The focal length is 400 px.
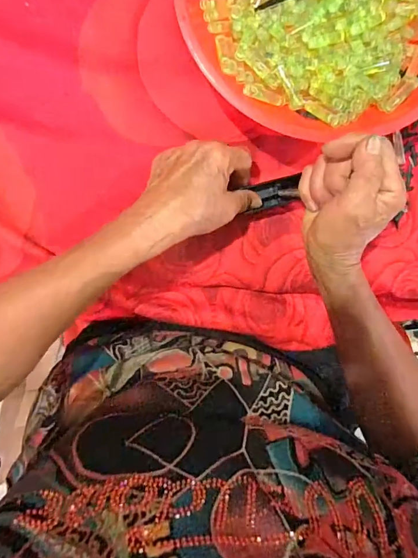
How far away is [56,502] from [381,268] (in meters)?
0.309

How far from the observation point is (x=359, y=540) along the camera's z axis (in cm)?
23.3

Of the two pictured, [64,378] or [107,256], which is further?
[64,378]

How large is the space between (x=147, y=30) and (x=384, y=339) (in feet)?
1.127

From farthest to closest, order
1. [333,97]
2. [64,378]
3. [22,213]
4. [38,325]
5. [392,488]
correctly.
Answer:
[64,378]
[22,213]
[333,97]
[38,325]
[392,488]

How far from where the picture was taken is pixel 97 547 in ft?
0.676

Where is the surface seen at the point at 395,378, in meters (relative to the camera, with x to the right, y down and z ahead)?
(0.154, 0.077, 0.329)

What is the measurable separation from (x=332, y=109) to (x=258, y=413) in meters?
0.261

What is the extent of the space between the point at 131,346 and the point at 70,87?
243 millimetres

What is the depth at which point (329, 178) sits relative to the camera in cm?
29.3

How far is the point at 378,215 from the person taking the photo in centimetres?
27.5

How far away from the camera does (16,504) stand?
0.226 meters

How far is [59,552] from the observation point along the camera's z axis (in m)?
0.212

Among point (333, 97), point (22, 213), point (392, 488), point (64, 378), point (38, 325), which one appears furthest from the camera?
point (64, 378)

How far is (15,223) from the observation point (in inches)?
14.20

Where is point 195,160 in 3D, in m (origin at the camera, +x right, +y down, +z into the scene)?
(-0.009, -0.093, 0.296)

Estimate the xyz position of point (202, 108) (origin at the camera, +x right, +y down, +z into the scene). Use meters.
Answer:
(-0.005, -0.163, 0.355)

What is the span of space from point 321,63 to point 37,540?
380mm

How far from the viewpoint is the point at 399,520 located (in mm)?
243

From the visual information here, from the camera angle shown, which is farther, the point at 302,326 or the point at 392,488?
the point at 302,326

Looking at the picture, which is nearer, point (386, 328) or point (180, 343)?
point (386, 328)

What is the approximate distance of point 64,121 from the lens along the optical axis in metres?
0.351

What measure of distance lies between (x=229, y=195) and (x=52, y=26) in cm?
22.4
